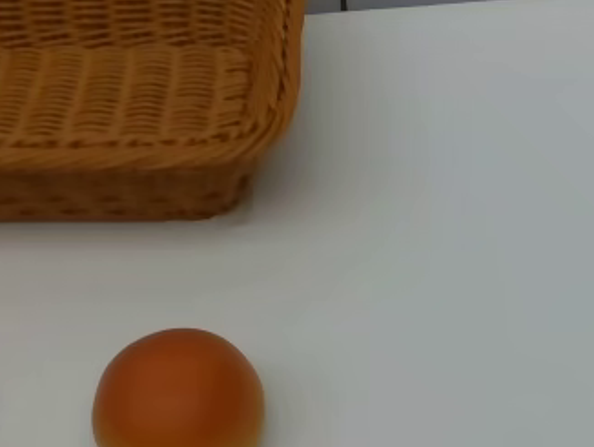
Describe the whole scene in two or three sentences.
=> A brown woven basket sits at the upper left of a plain white surface, and the part of its inside that can be seen is empty. Below it, a smooth, rounded orange-brown object that looks like a bread bun is partly cut off by the bottom edge. The right side of the surface is bare.
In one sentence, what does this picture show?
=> It shows part of a brown wicker basket and a round, glossy orange-brown item resembling a bun on a white surface.
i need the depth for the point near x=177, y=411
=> 41.2 cm
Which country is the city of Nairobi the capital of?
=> Nairobi is the capital of Kenya.
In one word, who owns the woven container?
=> Unknown
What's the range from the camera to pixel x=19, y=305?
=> 52.0 cm
